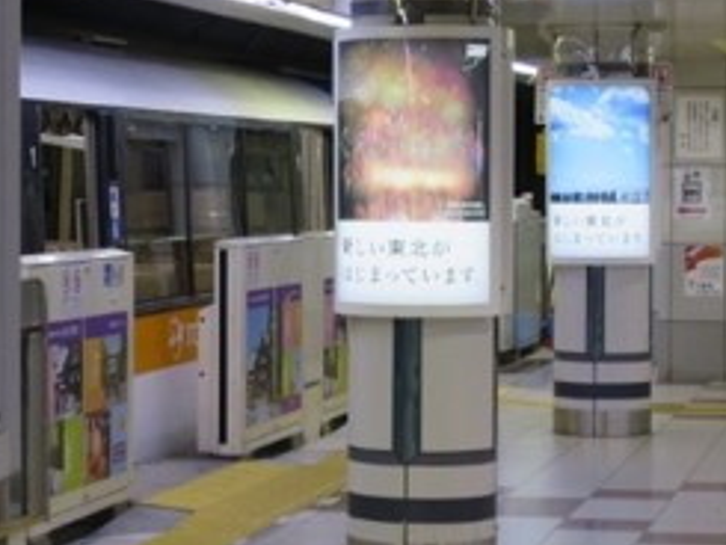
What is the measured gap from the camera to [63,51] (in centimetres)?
1541

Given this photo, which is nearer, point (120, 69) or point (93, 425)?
point (93, 425)

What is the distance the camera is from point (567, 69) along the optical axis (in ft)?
54.2

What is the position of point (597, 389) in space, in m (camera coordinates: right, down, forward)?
(1.57, 0.79, 16.03)

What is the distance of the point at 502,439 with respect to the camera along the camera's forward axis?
15.8 metres

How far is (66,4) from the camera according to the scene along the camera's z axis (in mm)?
19270

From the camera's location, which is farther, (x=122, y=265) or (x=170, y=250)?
(x=170, y=250)

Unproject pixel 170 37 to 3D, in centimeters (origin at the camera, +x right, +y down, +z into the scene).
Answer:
(-180, -220, 2185)

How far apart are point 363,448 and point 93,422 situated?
1.55 metres

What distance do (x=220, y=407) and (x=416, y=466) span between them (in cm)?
428

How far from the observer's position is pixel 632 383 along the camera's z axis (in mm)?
16002

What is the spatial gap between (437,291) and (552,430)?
6.59 m

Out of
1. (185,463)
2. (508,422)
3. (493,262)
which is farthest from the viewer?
(508,422)

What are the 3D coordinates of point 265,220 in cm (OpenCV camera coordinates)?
(-79, -42, 1903)

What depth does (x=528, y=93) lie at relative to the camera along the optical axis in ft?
104

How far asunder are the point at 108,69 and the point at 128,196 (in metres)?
1.10

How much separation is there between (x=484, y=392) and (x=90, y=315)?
2.03 m

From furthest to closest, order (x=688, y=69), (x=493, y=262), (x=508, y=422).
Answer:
(x=688, y=69), (x=508, y=422), (x=493, y=262)

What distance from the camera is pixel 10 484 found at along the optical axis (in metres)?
9.99

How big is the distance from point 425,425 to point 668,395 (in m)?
9.38

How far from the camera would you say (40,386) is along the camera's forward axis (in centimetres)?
1036

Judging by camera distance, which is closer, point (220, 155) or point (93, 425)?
point (93, 425)

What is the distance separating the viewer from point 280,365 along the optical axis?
1495 centimetres
